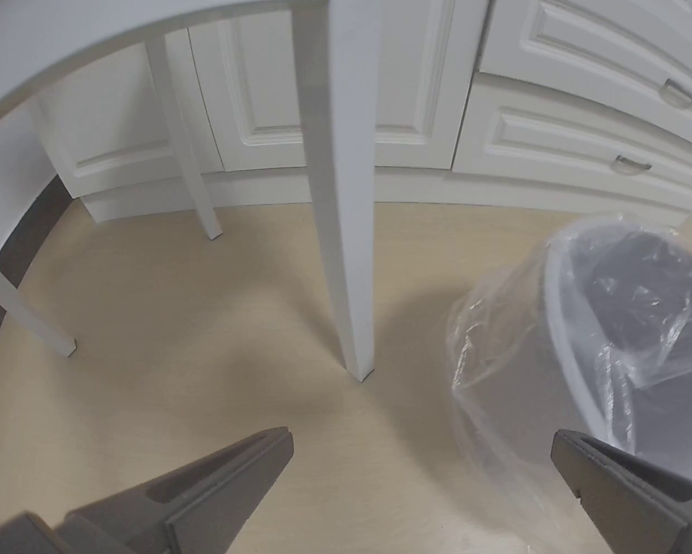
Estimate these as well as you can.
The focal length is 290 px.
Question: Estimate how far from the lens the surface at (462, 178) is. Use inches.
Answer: Around 19.6 in.

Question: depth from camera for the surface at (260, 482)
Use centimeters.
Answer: Around 7.8 cm.

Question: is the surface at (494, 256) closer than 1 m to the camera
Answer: Yes.

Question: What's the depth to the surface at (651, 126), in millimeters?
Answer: Around 312 mm.

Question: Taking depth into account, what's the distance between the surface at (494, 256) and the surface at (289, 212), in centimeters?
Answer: Around 38.9 cm.

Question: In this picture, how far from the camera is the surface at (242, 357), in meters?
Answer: Around 0.374 m.

